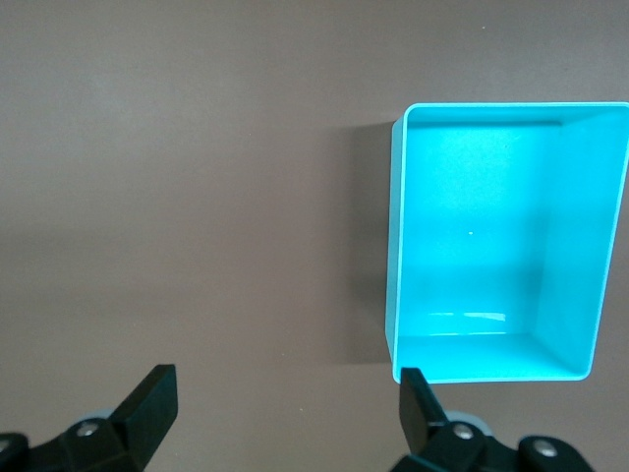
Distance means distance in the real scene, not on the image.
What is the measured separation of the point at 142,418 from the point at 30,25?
1.761 feet

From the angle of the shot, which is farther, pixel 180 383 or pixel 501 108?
pixel 180 383

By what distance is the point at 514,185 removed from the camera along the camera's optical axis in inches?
19.78

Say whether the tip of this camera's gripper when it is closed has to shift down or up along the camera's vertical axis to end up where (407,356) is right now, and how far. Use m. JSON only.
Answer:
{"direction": "down", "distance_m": 0.095}

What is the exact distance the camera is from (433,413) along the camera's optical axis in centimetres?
11.4

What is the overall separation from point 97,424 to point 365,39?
476mm

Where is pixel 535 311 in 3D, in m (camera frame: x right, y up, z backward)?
(0.314, -0.106, -0.543)

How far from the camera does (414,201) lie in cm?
50.5

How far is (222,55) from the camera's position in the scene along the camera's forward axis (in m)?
0.462

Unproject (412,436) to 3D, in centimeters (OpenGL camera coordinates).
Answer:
(3.2, -6.7, -12.6)

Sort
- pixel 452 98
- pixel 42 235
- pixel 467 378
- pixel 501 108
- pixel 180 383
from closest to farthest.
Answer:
pixel 501 108 → pixel 467 378 → pixel 452 98 → pixel 42 235 → pixel 180 383

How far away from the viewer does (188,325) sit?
0.543m

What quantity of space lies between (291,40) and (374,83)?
114 millimetres

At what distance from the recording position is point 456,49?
46.6 cm

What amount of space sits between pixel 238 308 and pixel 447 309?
0.976ft

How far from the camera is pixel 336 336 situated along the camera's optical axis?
0.551 metres

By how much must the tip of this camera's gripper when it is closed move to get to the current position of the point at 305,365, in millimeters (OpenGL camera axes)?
(-7, -129, -397)

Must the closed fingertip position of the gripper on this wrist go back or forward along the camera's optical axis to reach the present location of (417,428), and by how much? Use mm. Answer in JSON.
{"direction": "back", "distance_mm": 43}

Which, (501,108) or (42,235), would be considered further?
(42,235)

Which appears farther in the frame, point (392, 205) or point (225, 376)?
point (225, 376)

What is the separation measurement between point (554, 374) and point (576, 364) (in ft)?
0.111

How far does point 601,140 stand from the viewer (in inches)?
16.80

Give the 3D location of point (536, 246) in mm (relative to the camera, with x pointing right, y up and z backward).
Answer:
(302, -12, -521)

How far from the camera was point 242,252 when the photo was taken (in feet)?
1.704

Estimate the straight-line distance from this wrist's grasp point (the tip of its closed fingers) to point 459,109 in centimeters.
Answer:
36.0

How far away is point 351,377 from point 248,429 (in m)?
0.181

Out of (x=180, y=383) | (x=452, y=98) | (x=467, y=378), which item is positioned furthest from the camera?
(x=180, y=383)
